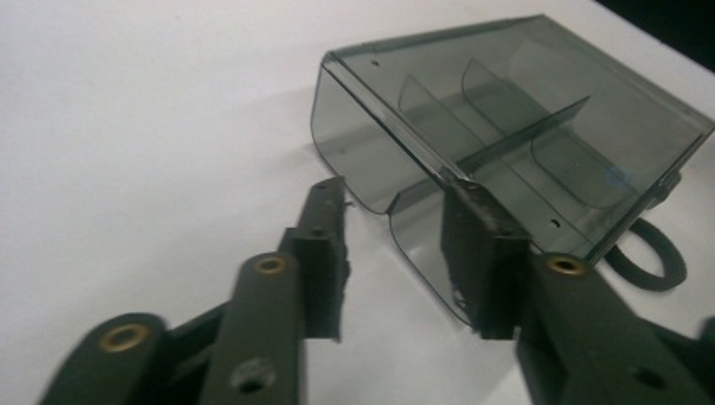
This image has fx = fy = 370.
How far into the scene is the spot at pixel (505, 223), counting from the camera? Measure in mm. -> 79mm.
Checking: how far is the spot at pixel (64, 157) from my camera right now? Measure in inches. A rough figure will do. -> 6in.
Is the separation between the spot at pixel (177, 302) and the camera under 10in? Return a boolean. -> True
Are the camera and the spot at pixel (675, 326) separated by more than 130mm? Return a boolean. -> True
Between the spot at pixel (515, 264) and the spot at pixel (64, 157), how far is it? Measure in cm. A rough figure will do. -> 17cm.
